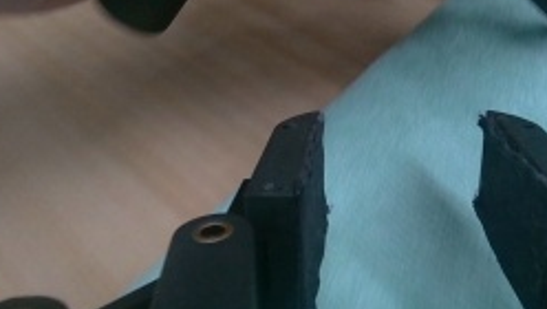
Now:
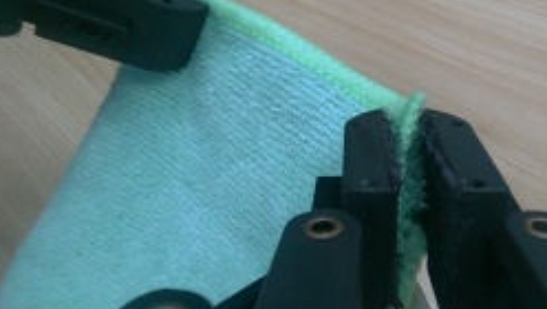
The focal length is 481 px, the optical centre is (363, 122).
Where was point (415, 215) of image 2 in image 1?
moved
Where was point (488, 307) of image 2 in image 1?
on the gripper
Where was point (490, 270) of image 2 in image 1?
on the gripper
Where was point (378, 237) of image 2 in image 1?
on the gripper
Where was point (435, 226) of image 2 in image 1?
on the gripper
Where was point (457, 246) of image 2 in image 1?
on the gripper
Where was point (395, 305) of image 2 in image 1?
on the gripper
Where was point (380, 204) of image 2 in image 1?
on the gripper
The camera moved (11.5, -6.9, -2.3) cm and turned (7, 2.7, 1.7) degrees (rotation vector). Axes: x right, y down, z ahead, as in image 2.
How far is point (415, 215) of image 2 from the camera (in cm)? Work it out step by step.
In image 1: it moved, so can't triangulate
Depth by eye ~ 9.2 cm
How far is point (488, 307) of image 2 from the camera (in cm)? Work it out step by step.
In image 1: it moves with the camera, so can't triangulate
Depth by eye ~ 7.9 cm
